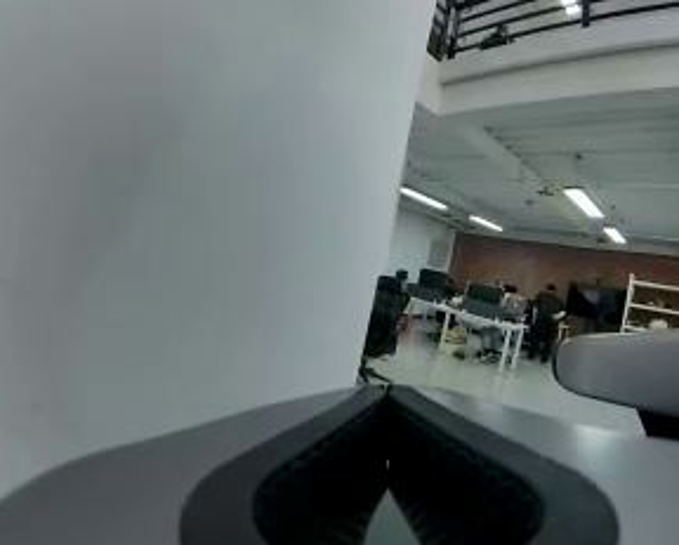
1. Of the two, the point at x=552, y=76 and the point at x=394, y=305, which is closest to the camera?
The point at x=552, y=76.
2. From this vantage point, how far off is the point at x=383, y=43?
44 cm.
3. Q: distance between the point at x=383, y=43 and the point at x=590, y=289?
735 cm.
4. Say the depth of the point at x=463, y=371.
504 cm.
